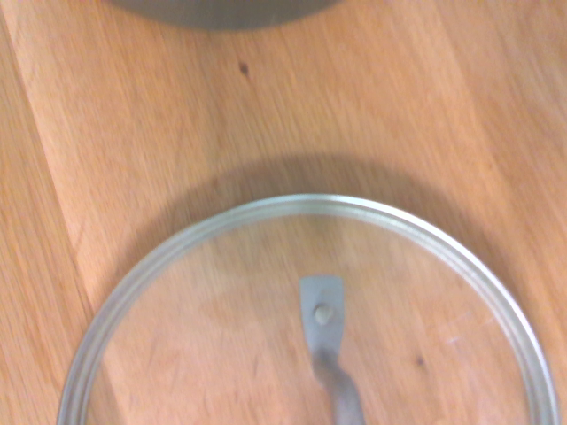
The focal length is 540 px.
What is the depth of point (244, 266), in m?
0.207
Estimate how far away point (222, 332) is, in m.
0.206
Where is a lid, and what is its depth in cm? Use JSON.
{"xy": [286, 296], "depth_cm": 20.8}
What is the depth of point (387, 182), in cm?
20.8
